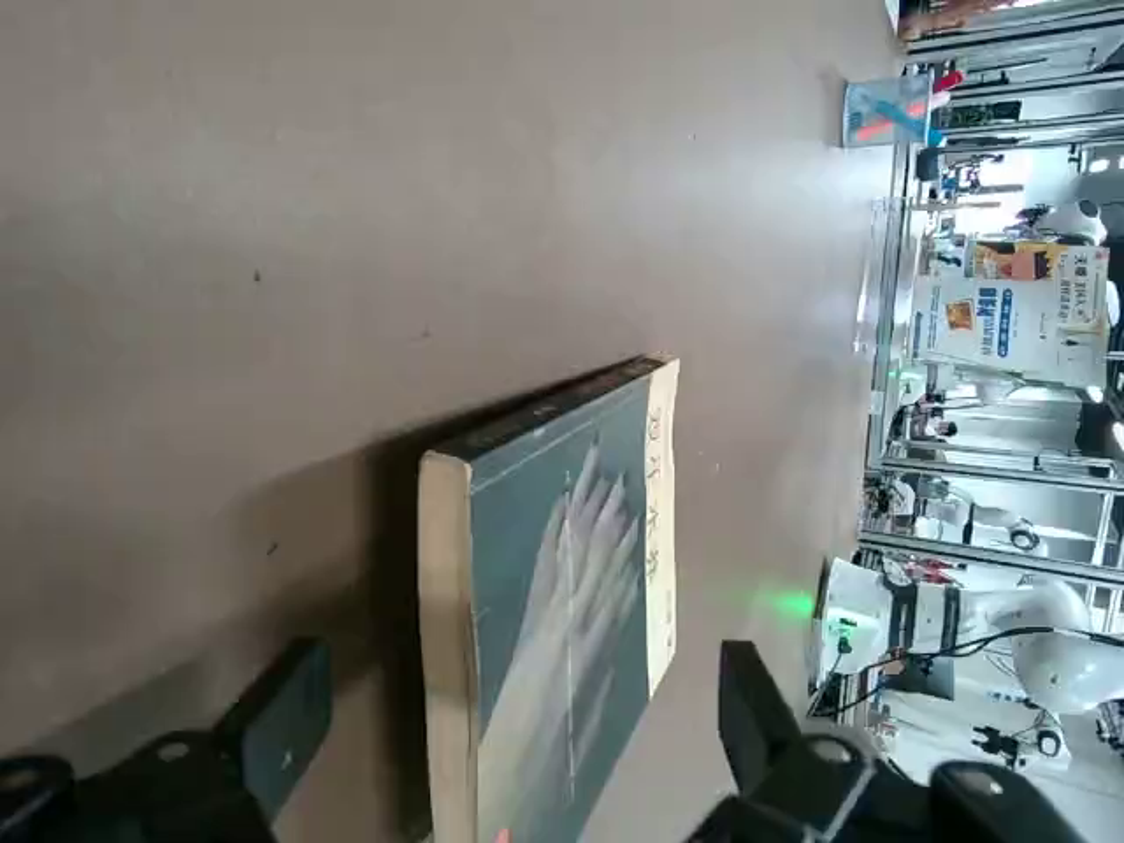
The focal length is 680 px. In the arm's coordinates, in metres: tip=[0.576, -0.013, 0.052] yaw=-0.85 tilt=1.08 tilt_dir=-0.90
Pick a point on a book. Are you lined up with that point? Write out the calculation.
Book: pixel (548, 508)
Going straight down, the gripper lands at: (460, 633)
Gap right in the picture ≈ 0.048 m
Gap up in the picture ≈ 0.019 m
Picture right, in the arm's axes = (cos(yaw), sin(yaw)) = (cos(-0.85), sin(-0.85)) = (0.660, -0.751)
Picture up, in the arm's axes = (-sin(yaw), cos(yaw)) = (0.751, 0.660)
Move = gap right × picture right + gap up × picture up = 0.048 × (0.660, -0.751) + 0.019 × (0.751, 0.660) = (0.046, -0.024) m
New position = tip + move = (0.576, -0.013) + (0.046, -0.024) = (0.622, -0.037) m
Distance to move = √(0.046² + (-0.024)²) = 0.052 m
Lined up (within 0.02 m)? 0.052 ≥ 0.02, so no
